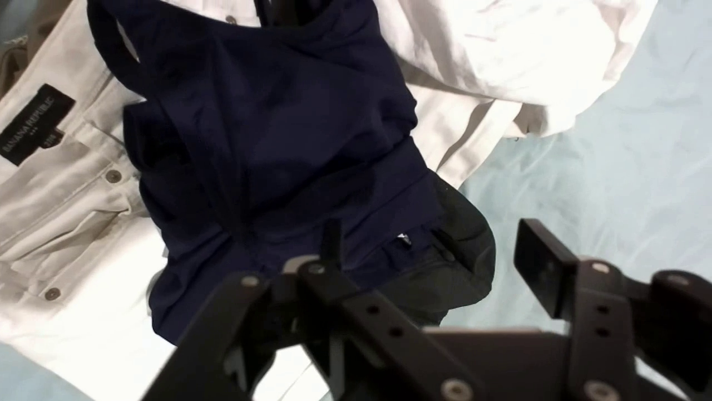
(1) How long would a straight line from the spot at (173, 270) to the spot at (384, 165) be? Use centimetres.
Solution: Roughly 17.9 cm
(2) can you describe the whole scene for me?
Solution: a pile of clothes is lying on a pale blue sheet or fabric, with a navy garment on top of white and off-white ones and something dark grey tucked underneath. the off-white piece on the left has metal rivets and a banana republic tag. black gripper parts reach in from the bottom of the view.
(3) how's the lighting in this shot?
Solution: uneven, with some white areas blown out
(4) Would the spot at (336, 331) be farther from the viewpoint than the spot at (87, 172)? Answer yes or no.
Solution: No
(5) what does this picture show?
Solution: a heap of navy, white and dark clothing on light blue fabric, with a black robotic gripper in front of it.
